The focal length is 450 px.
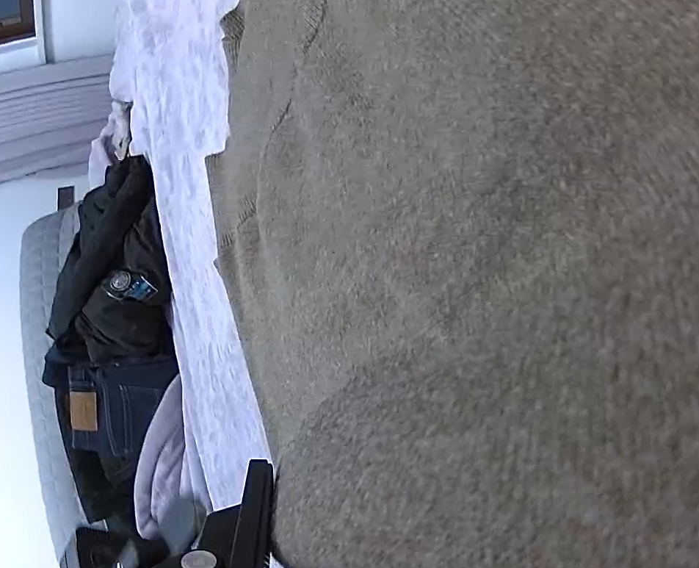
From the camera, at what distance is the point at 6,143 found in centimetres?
165.5

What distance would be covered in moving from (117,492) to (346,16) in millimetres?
1089

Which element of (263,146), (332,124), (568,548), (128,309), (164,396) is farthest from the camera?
(164,396)

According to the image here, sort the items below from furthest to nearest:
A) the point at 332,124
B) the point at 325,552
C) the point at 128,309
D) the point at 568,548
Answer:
the point at 128,309, the point at 332,124, the point at 325,552, the point at 568,548

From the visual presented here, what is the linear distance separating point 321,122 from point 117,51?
140.3 cm

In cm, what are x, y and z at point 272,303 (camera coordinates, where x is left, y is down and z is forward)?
(3.9, 1.0, 22.8)

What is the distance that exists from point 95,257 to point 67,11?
1521mm

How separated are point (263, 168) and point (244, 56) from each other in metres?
0.072

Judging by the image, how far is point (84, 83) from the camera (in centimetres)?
163.0

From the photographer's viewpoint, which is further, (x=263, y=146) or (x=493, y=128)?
(x=263, y=146)

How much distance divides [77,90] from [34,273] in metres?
0.869

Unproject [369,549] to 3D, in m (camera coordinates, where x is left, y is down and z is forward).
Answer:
(-0.005, 0.044, 0.067)

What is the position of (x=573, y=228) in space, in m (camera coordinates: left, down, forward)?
(-0.042, -0.011, 0.077)

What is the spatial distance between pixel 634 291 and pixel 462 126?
2.27 inches

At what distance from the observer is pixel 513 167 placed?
89mm

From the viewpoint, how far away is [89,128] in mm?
1880

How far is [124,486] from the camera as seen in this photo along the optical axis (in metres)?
0.885

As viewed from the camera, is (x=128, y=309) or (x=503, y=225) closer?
(x=503, y=225)

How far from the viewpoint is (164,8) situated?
0.471 metres

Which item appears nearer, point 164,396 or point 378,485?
point 378,485

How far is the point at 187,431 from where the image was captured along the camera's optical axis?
0.800m

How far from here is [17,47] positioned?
1429 mm

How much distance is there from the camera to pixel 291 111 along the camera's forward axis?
7.40 inches
